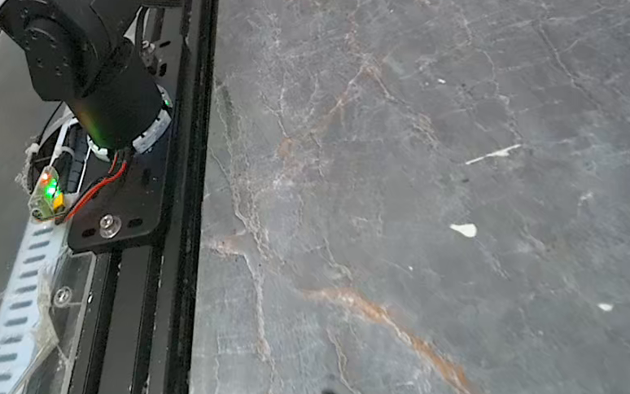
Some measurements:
Q: Identify the one closer to the camera: point [314, 46] or point [225, 381].
A: point [225, 381]
Q: Does point [629, 294] appear closer to the camera than point [435, 118] in this picture? True or false?
A: true
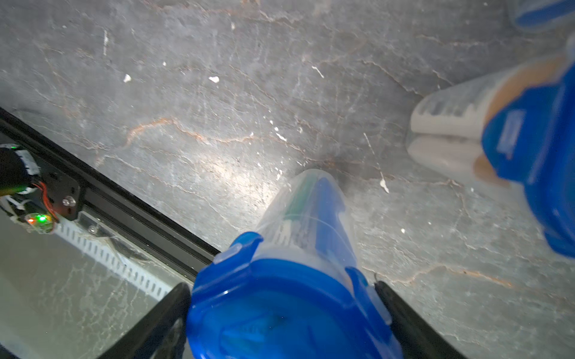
Q: Identify the one closer to the camera: point [205, 36] or point [130, 130].
A: point [205, 36]
Q: Does point [454, 223] appear closer to the camera than point [439, 25] in this picture? True or false?
A: false
